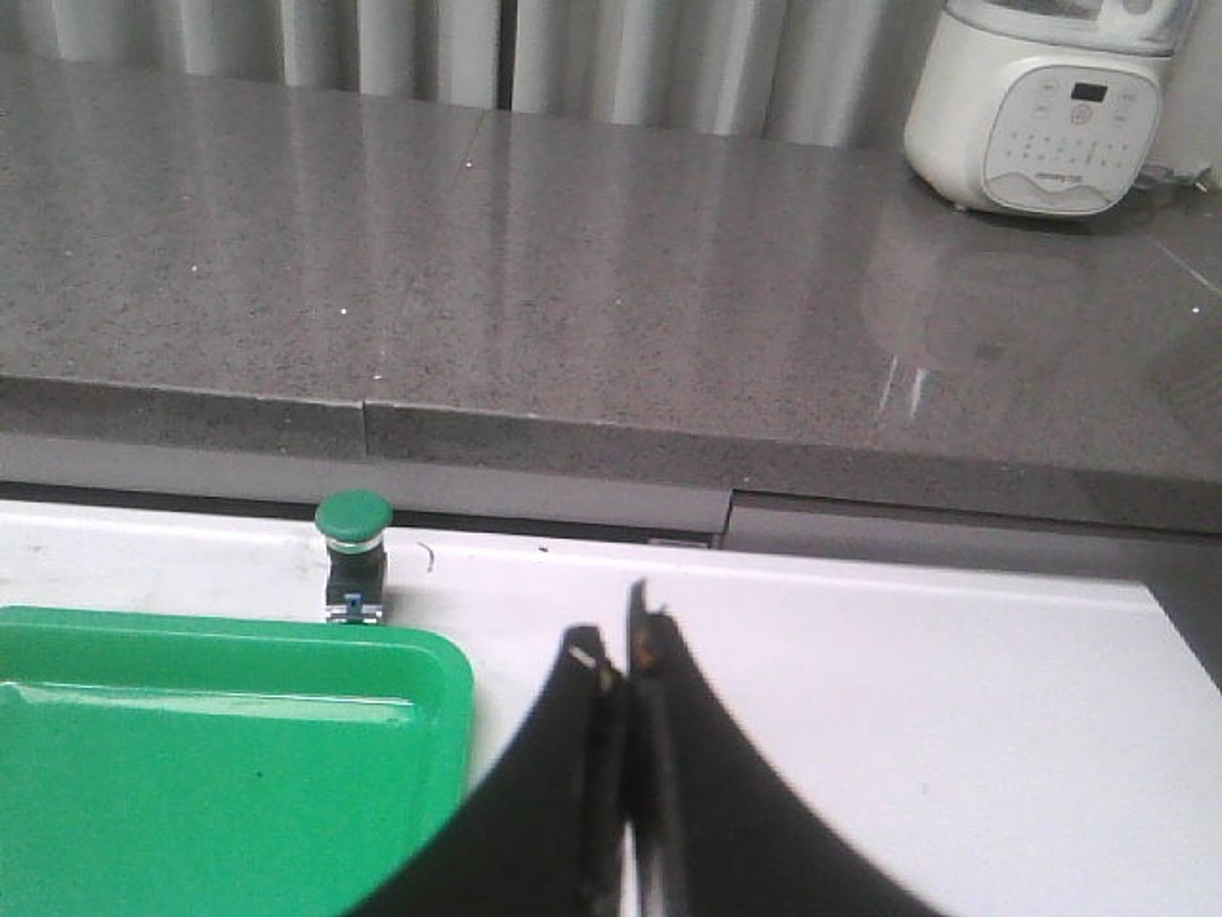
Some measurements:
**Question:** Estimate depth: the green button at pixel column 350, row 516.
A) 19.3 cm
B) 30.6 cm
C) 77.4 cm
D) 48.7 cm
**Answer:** D)

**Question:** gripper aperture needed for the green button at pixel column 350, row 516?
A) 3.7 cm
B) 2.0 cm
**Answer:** A)

